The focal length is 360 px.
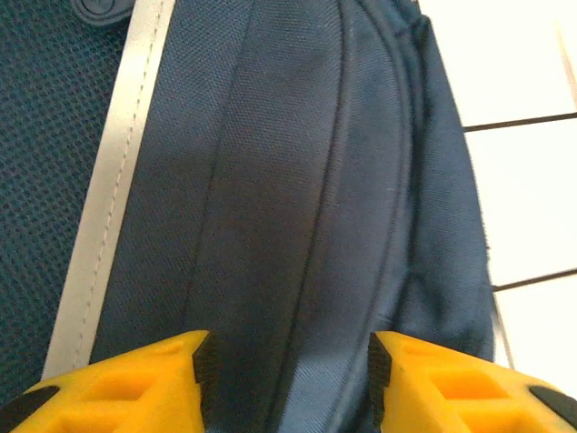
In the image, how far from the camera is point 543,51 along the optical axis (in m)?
0.25

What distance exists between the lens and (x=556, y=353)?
0.697 ft

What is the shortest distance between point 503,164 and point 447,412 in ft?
0.70

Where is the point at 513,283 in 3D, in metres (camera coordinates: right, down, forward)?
(0.136, 0.040, 0.216)

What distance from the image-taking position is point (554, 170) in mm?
233

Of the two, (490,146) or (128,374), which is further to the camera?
(490,146)

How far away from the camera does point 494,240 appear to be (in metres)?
0.22

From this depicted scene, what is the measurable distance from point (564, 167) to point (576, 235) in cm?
4.4

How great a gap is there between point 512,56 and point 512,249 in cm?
13.1

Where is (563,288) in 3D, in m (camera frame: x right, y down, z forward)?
(0.170, 0.045, 0.220)

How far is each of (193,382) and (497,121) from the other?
241mm

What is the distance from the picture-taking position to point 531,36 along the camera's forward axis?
247 millimetres

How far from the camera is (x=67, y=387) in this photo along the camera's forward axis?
0.06 metres

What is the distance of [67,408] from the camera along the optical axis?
57 mm

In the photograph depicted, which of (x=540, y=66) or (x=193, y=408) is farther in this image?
(x=540, y=66)

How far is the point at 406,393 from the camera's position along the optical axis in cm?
7.0

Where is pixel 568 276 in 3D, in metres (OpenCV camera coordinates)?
(0.174, 0.037, 0.222)

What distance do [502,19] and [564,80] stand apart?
0.197ft

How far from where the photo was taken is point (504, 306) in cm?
21.2

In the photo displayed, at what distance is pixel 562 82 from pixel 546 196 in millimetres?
84
